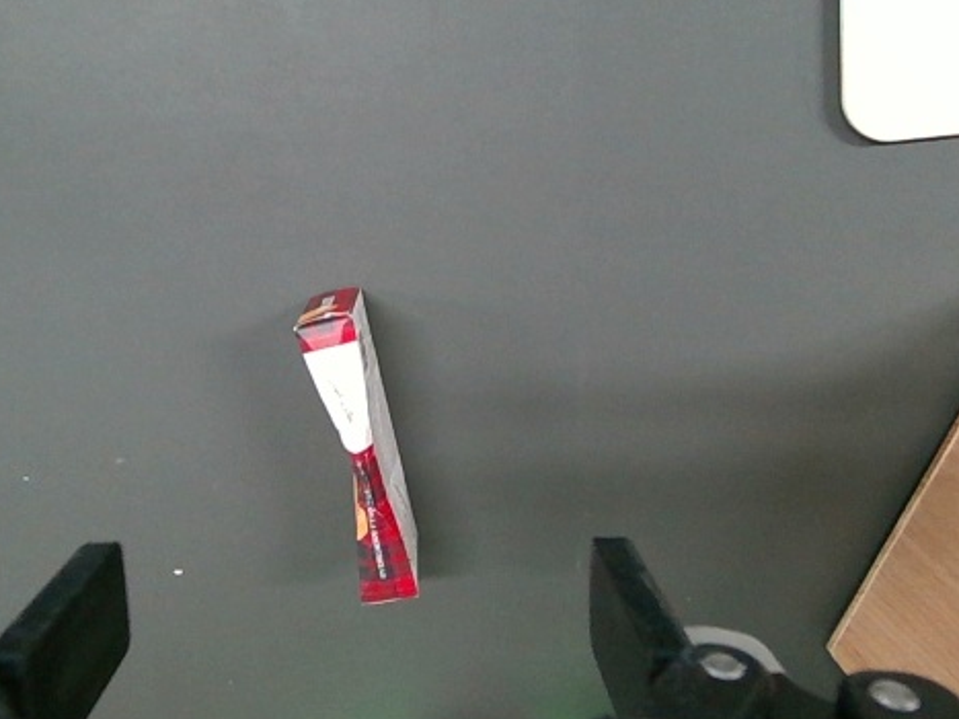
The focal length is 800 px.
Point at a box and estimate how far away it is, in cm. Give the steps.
Location: (333, 331)
Edge pixels: (325, 292), (394, 598)
Apparent span = sqrt((394 - 325)**2 + (598 - 292)**2) = 314 px
Physical span ~ 22.8 cm
Depth = focal length * physical span / apparent span = 800 * 22.8 / 314 = 58.1 cm
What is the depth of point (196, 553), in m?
0.675
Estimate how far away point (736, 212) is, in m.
0.608
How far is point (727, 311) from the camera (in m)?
0.622
